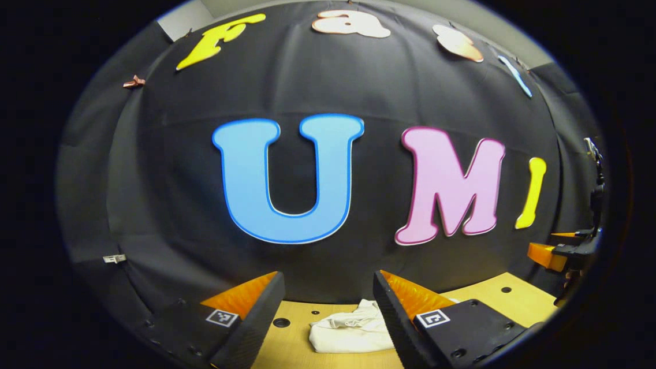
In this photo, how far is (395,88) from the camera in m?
0.343

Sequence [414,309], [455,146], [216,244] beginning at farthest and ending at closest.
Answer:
[216,244] → [455,146] → [414,309]

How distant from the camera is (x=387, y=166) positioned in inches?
14.49

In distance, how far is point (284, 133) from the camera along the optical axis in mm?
365

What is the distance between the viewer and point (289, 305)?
498 mm

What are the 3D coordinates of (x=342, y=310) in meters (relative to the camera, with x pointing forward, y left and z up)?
(0.458, -0.047, -0.455)

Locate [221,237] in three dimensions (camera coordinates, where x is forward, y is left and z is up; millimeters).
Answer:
(404, 277, -153)

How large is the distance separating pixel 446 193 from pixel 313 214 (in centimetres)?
30.8

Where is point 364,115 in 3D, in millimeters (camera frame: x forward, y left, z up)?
(356, -74, 163)

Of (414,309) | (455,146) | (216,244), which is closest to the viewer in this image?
(414,309)

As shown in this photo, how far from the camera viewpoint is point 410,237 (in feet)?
1.263

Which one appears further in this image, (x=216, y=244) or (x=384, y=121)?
(x=216, y=244)

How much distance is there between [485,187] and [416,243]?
254 mm

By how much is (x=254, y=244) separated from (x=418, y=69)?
0.639 meters

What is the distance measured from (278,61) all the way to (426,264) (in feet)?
2.320

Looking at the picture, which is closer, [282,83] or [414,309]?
[414,309]

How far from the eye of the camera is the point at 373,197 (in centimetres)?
37.9

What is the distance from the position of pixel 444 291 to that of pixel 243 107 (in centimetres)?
85.5

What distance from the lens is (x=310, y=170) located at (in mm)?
373

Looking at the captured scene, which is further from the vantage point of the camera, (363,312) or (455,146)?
(363,312)

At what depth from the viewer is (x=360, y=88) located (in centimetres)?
34.8

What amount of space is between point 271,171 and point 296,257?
236 mm

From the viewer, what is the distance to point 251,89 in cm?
35.5
